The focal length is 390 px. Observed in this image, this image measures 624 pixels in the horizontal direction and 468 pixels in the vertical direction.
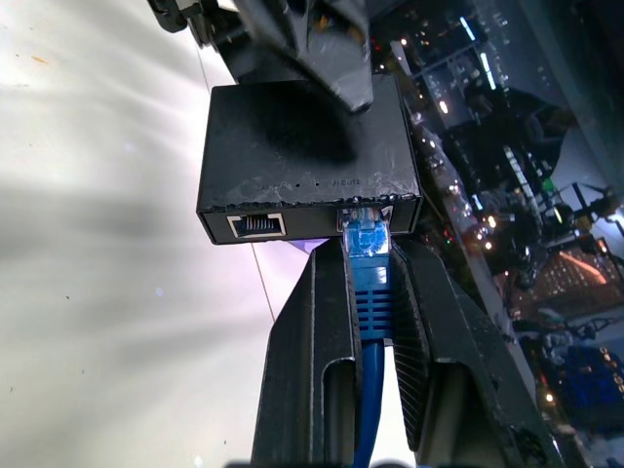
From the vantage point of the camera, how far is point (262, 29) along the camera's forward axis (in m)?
0.099

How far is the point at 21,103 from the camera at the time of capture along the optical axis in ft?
0.708

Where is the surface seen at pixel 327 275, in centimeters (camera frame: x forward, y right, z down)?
(8.2, 0.4, 0.9)

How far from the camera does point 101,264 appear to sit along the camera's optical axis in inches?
8.34

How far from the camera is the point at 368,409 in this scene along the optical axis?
0.080 meters

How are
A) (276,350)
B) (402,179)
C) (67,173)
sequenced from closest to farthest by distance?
(276,350), (402,179), (67,173)

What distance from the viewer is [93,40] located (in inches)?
11.48

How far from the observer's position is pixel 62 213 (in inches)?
8.11

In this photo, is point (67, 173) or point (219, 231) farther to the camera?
point (67, 173)

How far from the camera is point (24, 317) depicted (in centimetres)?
16.7

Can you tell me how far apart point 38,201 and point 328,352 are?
20.0 centimetres

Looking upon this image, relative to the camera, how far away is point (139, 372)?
7.96 inches

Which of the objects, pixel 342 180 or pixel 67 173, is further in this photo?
pixel 67 173

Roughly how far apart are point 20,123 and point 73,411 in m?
0.156

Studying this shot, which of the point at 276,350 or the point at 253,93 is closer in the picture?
the point at 276,350

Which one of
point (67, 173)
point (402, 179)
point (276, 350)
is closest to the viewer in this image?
point (276, 350)

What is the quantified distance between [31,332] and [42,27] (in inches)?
8.25

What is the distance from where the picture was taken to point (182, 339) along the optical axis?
0.236 metres

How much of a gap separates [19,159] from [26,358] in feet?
0.342

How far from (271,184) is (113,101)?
0.790 feet

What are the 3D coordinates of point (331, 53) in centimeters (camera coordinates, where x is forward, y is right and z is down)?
(9.9, 0.6, -4.7)

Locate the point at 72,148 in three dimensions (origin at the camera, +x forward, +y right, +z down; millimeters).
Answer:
(232, -142, -52)

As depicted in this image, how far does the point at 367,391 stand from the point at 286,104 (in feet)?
0.258
